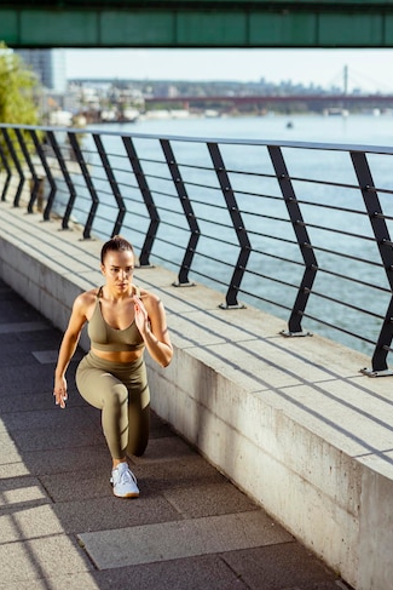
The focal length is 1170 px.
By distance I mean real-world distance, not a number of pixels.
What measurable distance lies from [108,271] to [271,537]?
4.90ft

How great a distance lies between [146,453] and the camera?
20.3 ft

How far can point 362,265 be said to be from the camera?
39688 mm

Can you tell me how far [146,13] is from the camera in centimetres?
4451

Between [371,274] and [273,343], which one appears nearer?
[273,343]

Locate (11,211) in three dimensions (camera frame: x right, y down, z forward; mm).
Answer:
(-2452, -1106, 15536)

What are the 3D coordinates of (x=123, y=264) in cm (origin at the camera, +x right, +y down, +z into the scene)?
(-35, -14, 562)

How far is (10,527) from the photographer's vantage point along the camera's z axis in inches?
200

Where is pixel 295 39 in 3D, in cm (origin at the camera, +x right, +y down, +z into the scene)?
(391, -1007, 4603)

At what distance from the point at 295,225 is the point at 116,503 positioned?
2.21 meters

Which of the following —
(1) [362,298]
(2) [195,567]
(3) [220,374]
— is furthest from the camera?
(1) [362,298]

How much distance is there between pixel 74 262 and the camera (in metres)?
10.3

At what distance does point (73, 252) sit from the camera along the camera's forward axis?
11.0 m

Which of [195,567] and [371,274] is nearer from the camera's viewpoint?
[195,567]

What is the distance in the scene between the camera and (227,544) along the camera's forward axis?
4.88 m

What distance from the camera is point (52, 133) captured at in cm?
1344

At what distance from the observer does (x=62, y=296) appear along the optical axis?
9.47m

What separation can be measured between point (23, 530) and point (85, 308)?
4.02ft

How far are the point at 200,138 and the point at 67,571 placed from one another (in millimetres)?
4384

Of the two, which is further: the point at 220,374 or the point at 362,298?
the point at 362,298

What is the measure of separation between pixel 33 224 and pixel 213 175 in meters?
60.3

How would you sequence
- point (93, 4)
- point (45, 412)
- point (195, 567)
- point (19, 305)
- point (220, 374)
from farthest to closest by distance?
point (93, 4) → point (19, 305) → point (45, 412) → point (220, 374) → point (195, 567)

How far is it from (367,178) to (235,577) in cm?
214
